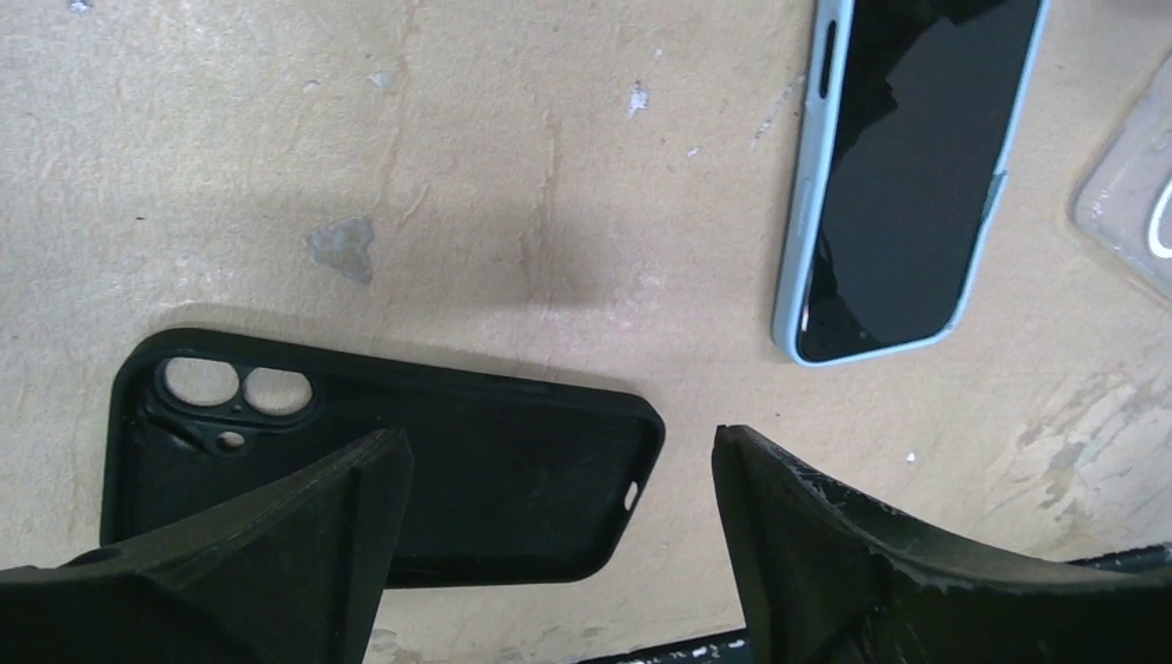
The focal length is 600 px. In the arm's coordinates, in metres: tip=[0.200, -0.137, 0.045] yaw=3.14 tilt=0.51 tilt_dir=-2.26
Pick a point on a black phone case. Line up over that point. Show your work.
Black phone case: pixel (535, 450)
Going straight down, the gripper lands at: (526, 367)
Offset right in the picture ≈ 0.001 m
Offset up in the picture ≈ -0.029 m
Picture right, in the arm's axes = (cos(yaw), sin(yaw)) = (cos(3.14), sin(3.14)) = (-1.000, 0.002)
Picture up, in the arm's axes = (-sin(yaw), cos(yaw)) = (-0.002, -1.000)
Move = offset right × picture right + offset up × picture up = 0.001 × (-1.000, 0.002) + (-0.029) × (-0.002, -1.000) = (-0.001, 0.029) m
New position = tip + move = (0.200, -0.137) + (-0.001, 0.029) = (0.199, -0.108) m
Length of the move = √((-0.001)² + 0.029²) = 0.029 m
Lined up already (within 0.02 m)? 0.029 ≥ 0.02, so no
